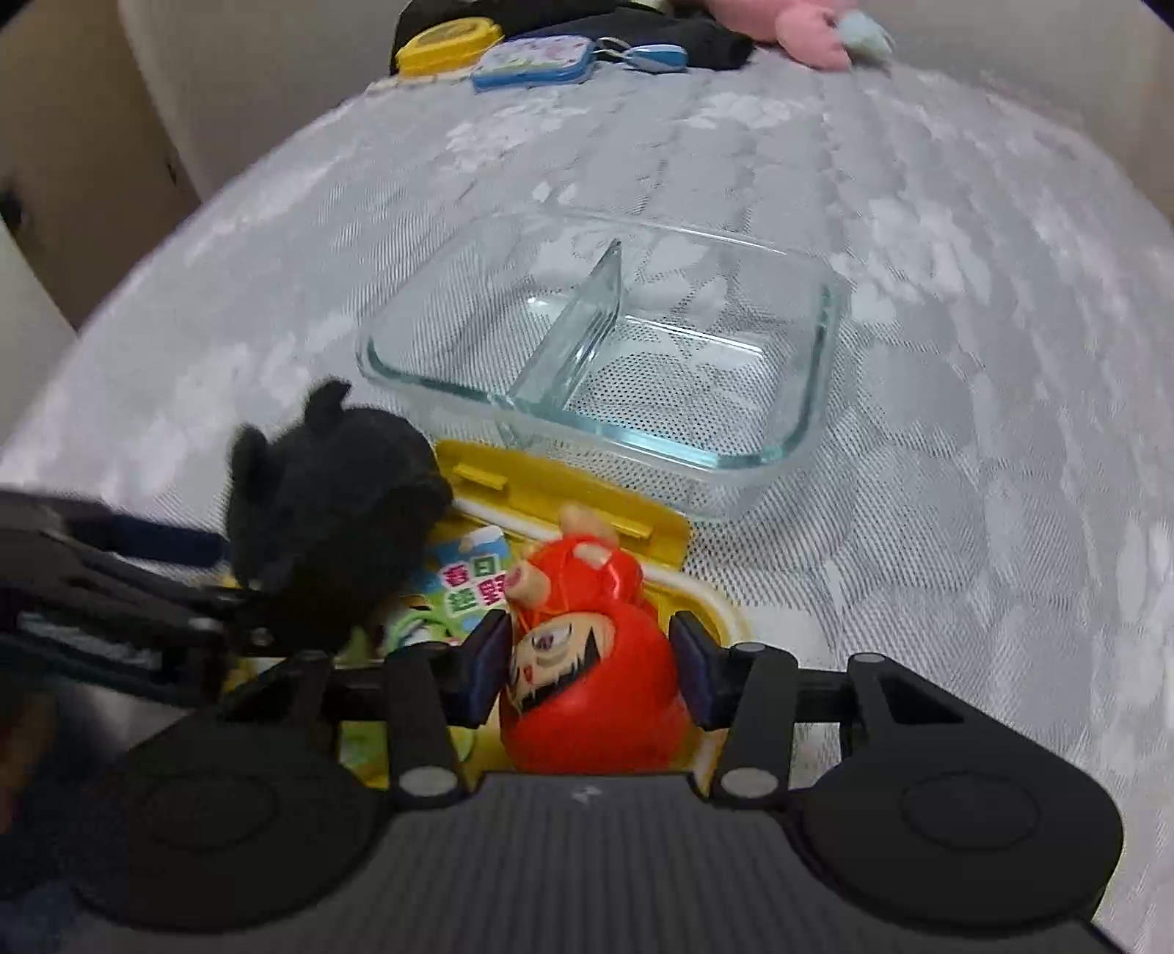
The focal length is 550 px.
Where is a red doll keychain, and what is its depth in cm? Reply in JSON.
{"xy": [588, 700], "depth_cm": 10.9}
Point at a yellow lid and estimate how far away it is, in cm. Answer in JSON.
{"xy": [454, 44], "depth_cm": 58.0}
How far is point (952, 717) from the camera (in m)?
0.064
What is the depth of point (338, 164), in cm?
47.0
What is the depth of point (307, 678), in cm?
7.9
